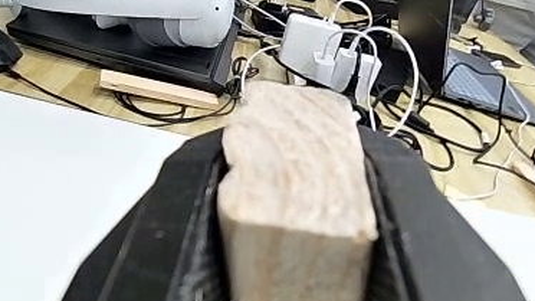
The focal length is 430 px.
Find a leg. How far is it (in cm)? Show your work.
Position in the image: (294, 244)
Edges: (229, 271), (367, 271)
Size in pixels = 367 − 229 = 138 px
True size ≈ 2.1 cm
Depth = focal length × true size ÷ size in pixels = 430 × 2.1 ÷ 138 = 6.5 cm
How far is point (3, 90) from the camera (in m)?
0.46
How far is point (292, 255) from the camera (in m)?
0.06
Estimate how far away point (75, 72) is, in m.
0.52
